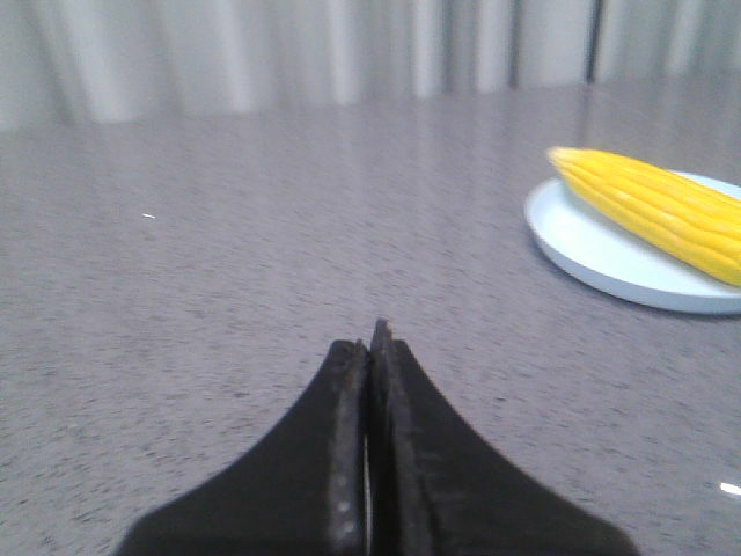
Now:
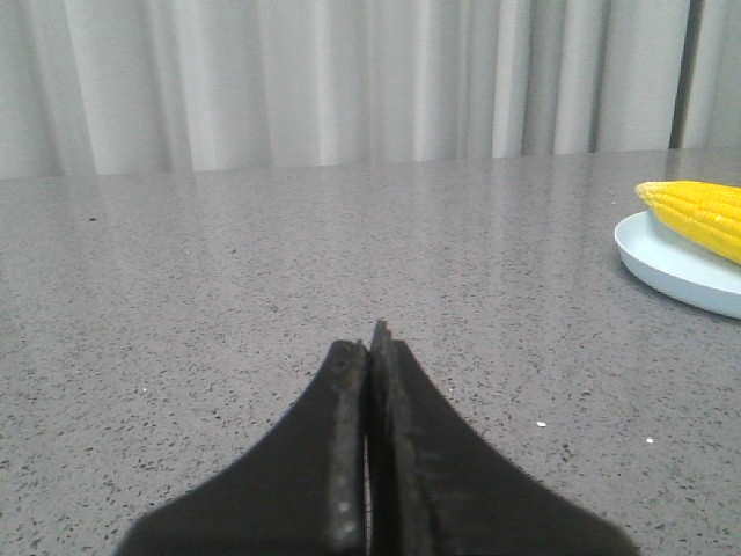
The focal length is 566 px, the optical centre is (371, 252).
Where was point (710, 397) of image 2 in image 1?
[609, 398]
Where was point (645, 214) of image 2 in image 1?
[557, 181]
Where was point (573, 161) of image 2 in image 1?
[492, 102]
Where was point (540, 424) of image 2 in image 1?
hidden
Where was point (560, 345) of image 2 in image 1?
[479, 344]
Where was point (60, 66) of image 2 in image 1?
out of view
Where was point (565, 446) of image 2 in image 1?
hidden
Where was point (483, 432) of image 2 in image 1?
hidden
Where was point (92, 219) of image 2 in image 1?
out of view
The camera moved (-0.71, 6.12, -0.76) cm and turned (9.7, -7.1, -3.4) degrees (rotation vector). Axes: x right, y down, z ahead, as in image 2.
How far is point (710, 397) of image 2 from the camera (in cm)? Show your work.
Same point in image 1: (609, 398)
Lens distortion: small
Corrected for the turn = (609, 398) rotated by (-9.7, 7.1, 3.4) degrees = (703, 538)
Parallax in y = 538 - 397 = 141 px
Pixels from centre = 538 - 252 = 286 px
Depth = (focal length * move down - pixels from centre * move ahead) / parallax = (566 * 6.12 - 286 * (-0.76)) / 141 = (3463.92 - (-217.36)) / 141 = 3681.28 / 141 = 26.1 cm
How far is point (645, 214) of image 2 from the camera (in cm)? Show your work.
Same point in image 1: (557, 181)
Lens distortion: small
Corrected for the turn = (557, 181) rotated by (-9.7, 7.1, 3.4) degrees = (639, 290)
Parallax in y = 290 - 214 = 76 px
Pixels from centre = 290 - 252 = 38 px
Depth = (focal length * move down - pixels from centre * move ahead) / parallax = (566 * 6.12 - 38 * (-0.76)) / 76 = (3463.92 - (-28.88)) / 76 = 3492.8 / 76 = 46.0 cm
